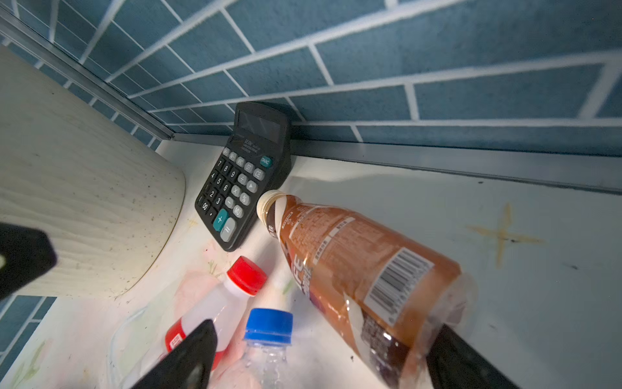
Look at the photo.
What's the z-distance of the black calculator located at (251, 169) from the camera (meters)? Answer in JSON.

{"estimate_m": 0.240}

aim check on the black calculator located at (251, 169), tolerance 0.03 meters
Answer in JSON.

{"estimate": false}

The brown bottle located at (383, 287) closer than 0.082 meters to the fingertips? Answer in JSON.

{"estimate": true}

